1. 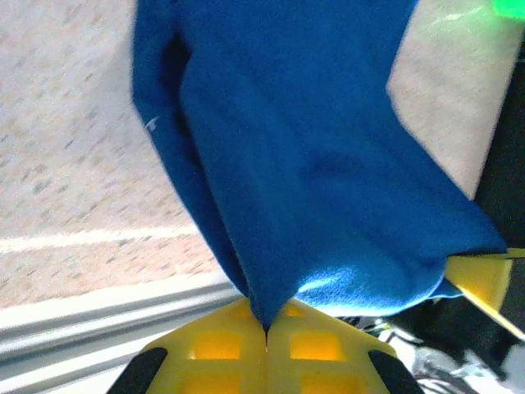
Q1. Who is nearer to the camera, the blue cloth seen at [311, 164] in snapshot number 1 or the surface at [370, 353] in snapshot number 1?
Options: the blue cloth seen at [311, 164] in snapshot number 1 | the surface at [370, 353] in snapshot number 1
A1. the surface at [370, 353] in snapshot number 1

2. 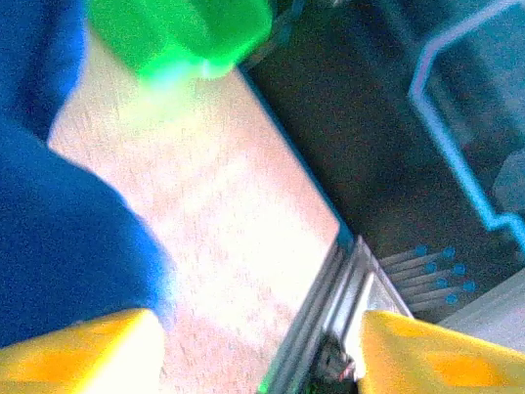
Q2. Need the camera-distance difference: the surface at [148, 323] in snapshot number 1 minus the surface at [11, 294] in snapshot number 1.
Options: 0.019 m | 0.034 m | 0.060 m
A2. 0.060 m

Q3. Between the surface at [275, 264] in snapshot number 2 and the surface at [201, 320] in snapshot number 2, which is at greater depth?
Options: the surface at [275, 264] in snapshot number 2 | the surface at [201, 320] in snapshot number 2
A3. the surface at [275, 264] in snapshot number 2

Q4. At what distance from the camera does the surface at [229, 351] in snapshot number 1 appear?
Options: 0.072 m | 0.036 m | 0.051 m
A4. 0.072 m

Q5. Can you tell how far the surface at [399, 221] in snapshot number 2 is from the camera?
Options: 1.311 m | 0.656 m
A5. 0.656 m

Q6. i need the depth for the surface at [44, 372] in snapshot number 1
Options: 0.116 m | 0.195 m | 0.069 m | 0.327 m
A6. 0.195 m

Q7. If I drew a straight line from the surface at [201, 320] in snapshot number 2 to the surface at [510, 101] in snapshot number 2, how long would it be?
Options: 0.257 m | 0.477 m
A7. 0.477 m

